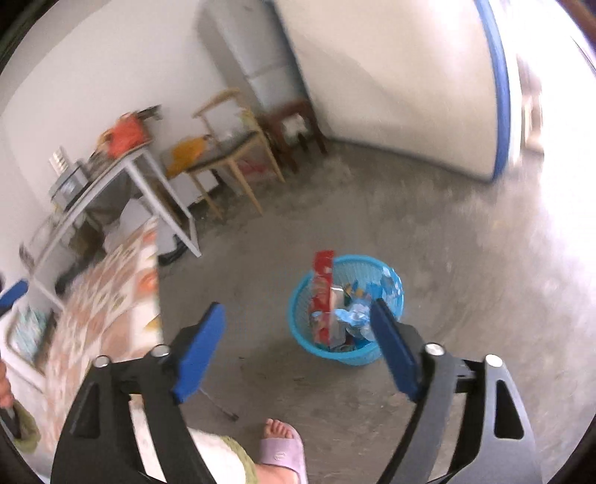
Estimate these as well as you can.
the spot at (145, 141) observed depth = 1139mm
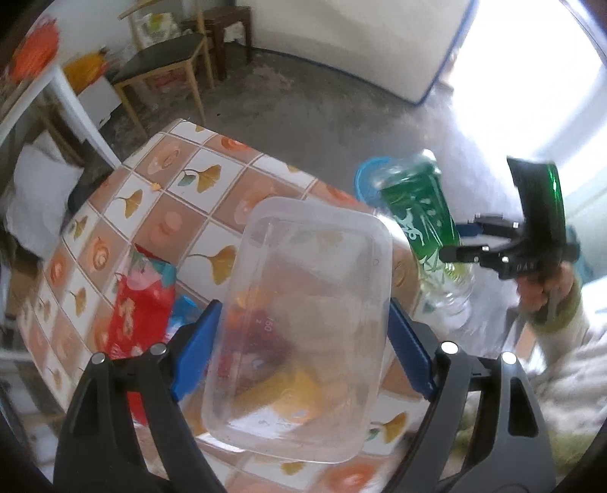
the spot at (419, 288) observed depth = 287mm
